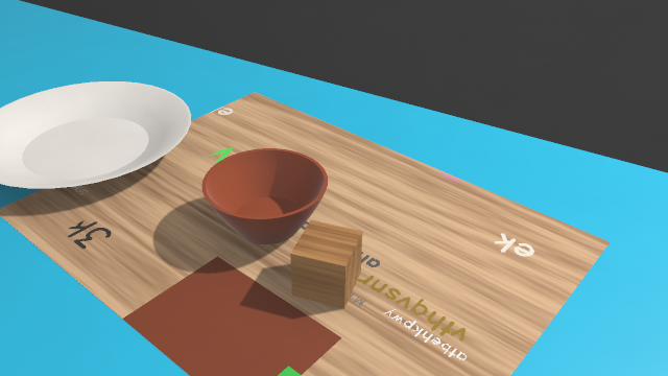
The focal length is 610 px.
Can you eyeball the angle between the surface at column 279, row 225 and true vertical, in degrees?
Around 25 degrees.
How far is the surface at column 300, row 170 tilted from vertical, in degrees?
Around 26 degrees.
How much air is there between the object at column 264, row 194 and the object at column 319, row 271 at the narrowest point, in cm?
Around 0.9 centimeters.
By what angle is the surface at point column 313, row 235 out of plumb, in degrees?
Around 90 degrees.
